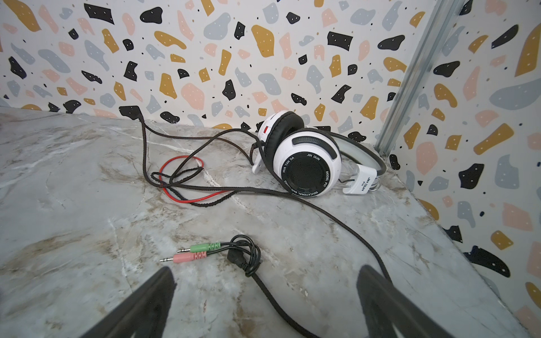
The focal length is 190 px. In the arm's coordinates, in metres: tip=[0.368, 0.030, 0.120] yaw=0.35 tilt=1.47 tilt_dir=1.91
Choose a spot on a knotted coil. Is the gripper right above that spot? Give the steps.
Knotted coil: at (244, 257)
Spot straight below the gripper: below the image
Error right in the image ≈ -0.013 m
Error up in the image ≈ 0.077 m
Image right, in the arm's axes = (cos(yaw), sin(yaw)) = (cos(0.35), sin(0.35)) = (0.939, 0.343)
Image up, in the arm's axes = (-sin(yaw), cos(yaw)) = (-0.343, 0.939)
Move = error right × image right + error up × image up = -0.013 × (0.939, 0.343) + 0.077 × (-0.343, 0.939) = (-0.039, 0.068) m
Goal = tip + move = (0.368, 0.030) + (-0.039, 0.068) = (0.329, 0.098) m
Distance to move = √((-0.039)² + 0.068²) = 0.078 m
Lined up (within 0.02 m)? 0.078 ≥ 0.02, so no
